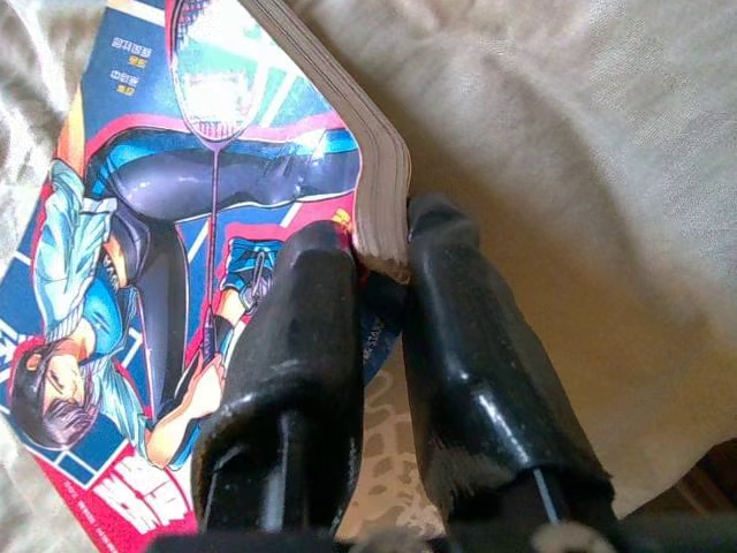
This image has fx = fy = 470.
Prompt: Distance of point (654, 322) from the lens, in centimeters? No need to be exact.
Response: 11 centimeters

Prompt: Estimate depth: point (340, 313). (Unit: centimeters) No need to be exact.
Response: 6 centimeters

Prompt: What is the distance between the camera and point (440, 72), in centimeters? No need to be exact.
Response: 12 centimeters

